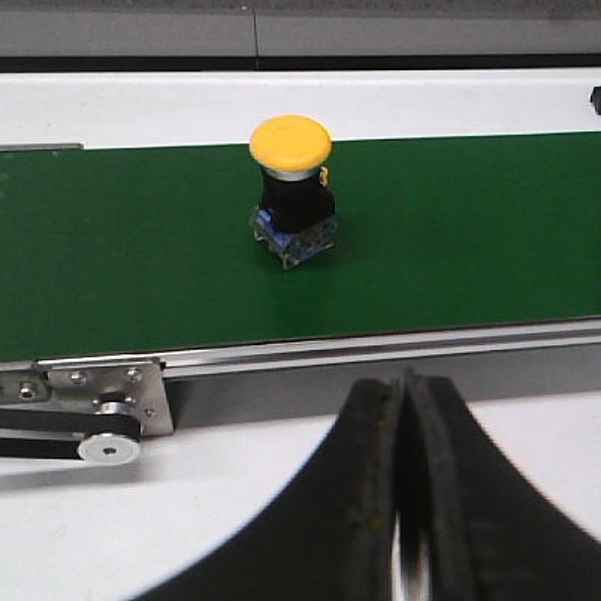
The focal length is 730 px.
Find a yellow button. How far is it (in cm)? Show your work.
Pixel: (289, 142)
Endpoints: (250, 144), (331, 144)
Apparent size = 331 - 250 = 81 px
True size ≈ 3.7 cm
Distance from the camera = focal length · true size / apparent size = 730 · 3.7 / 81 = 33.3 cm
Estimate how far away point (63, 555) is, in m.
0.346
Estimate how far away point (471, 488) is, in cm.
8.3
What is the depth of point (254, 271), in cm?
38.0
